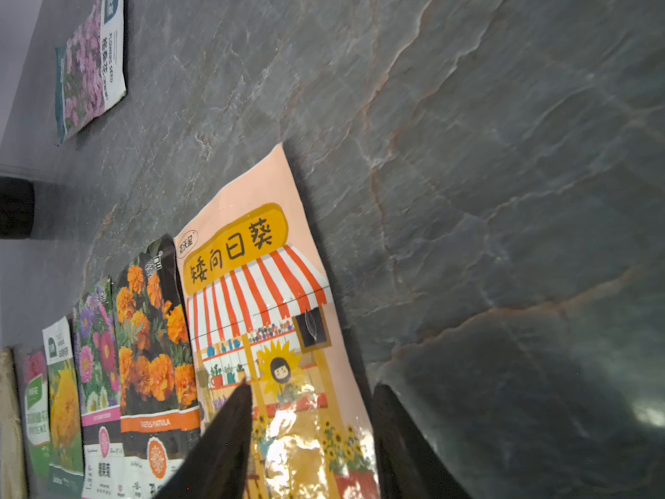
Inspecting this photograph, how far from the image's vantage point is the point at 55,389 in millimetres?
316

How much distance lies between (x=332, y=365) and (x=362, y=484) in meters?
0.041

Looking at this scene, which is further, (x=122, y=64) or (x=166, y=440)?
(x=122, y=64)

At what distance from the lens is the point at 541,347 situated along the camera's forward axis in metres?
0.087

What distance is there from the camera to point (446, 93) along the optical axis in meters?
0.100

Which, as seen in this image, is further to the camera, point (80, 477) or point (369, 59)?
point (80, 477)

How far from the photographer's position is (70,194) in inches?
11.82

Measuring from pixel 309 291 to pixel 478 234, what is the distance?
6.8 cm

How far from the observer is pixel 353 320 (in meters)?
0.117

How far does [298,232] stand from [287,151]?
0.124ft

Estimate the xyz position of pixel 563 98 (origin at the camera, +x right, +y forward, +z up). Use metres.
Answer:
(0.064, 0.085, 0.040)

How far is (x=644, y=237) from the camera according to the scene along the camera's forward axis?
0.253ft

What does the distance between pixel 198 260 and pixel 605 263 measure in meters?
0.174

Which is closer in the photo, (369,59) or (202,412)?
(369,59)

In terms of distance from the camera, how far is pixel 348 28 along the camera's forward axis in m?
0.119

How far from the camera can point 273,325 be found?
13.6cm

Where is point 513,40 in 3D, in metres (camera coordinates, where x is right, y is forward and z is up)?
(0.055, 0.090, 0.060)

